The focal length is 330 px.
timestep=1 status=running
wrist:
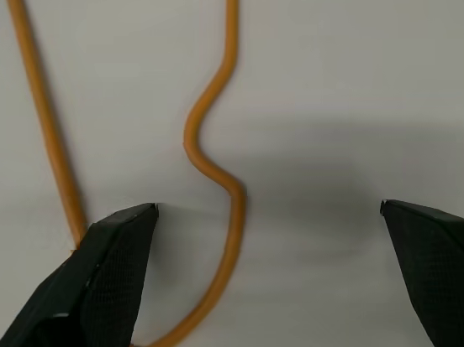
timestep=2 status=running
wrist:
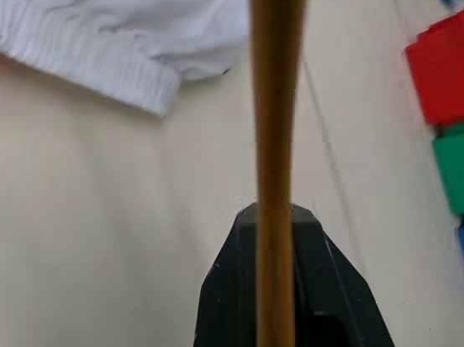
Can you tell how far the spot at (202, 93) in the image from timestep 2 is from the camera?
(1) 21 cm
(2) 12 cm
(1)
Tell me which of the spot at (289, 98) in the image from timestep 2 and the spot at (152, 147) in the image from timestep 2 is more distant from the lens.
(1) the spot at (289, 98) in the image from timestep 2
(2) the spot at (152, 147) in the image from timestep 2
(2)
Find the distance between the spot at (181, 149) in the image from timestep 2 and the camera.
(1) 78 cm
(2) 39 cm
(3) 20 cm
(3)
